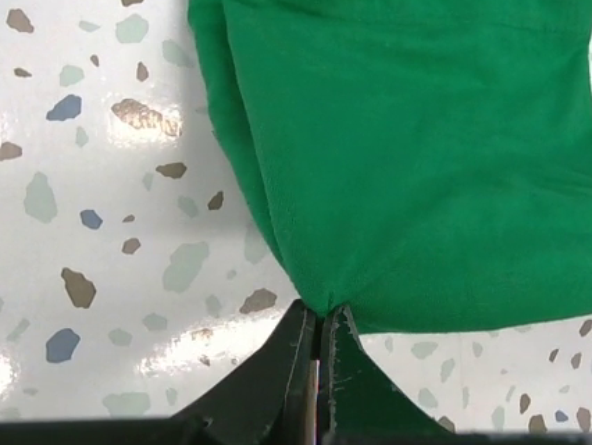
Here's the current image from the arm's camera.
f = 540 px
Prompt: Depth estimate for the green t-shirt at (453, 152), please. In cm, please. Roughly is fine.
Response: Approx. 27 cm

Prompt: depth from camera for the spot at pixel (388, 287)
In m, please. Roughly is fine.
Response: Approx. 0.16 m

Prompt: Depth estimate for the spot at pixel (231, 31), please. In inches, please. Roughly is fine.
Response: Approx. 10 in

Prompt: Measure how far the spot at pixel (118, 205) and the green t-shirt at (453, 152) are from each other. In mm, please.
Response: Approx. 163 mm

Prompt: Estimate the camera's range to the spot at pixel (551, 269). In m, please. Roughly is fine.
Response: Approx. 0.19 m

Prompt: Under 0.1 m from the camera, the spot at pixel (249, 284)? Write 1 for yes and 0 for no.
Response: 0

